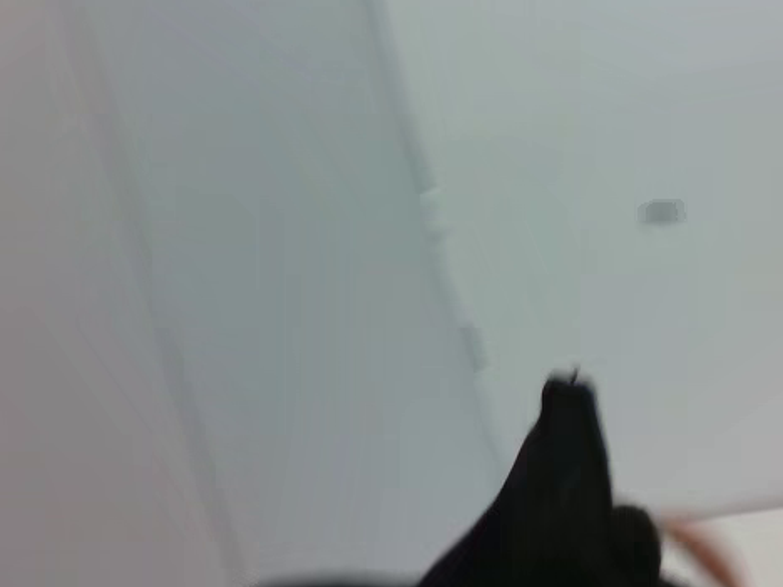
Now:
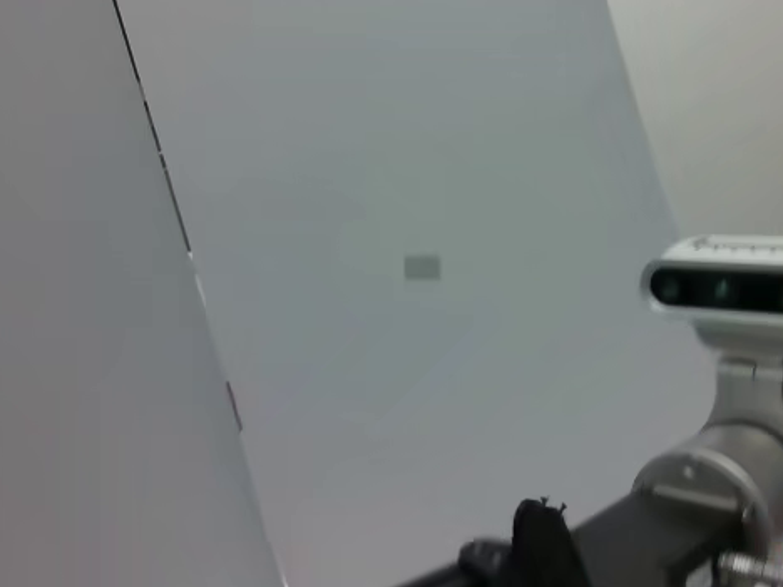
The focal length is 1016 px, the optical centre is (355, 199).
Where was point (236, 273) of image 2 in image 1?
[473, 221]
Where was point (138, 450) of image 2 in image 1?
[392, 383]
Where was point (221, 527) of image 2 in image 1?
[466, 455]
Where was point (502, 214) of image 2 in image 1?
[741, 161]
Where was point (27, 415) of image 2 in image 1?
[301, 349]
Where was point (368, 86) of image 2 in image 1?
[601, 38]
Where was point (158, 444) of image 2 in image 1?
[408, 377]
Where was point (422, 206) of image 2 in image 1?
[657, 155]
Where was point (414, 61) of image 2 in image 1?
[647, 11]
